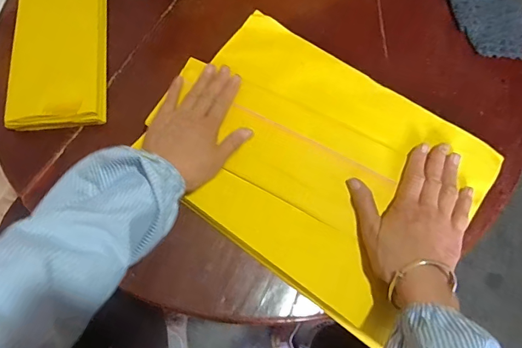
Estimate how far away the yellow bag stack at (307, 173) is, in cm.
49.4
